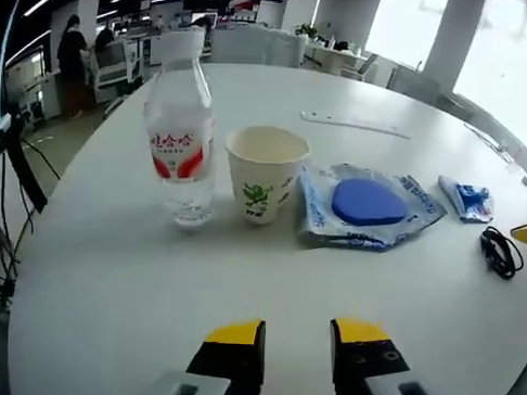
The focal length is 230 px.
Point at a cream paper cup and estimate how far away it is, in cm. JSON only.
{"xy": [267, 173], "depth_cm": 18.2}
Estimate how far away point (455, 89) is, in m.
2.012
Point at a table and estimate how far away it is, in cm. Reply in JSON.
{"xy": [107, 288], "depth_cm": 14.6}
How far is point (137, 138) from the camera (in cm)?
30.2
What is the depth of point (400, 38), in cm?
264.8
